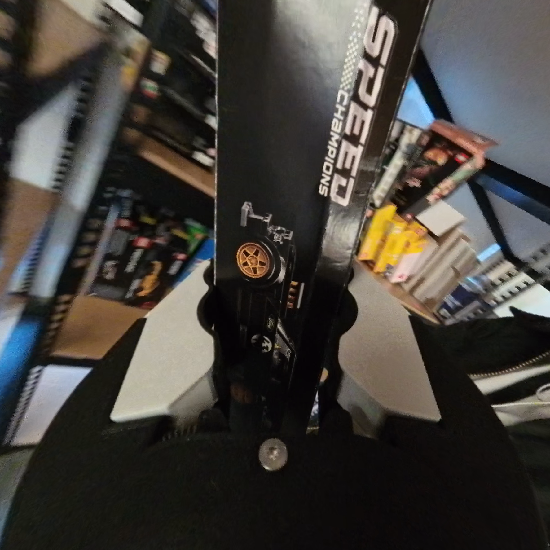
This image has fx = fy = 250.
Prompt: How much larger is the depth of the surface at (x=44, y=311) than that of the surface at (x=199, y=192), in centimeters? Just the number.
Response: 10.7

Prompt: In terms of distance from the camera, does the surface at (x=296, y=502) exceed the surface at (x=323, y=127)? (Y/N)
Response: N.

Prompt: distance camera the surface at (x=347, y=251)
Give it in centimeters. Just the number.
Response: 8.9

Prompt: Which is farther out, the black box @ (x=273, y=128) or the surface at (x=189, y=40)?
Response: surface at (x=189, y=40)

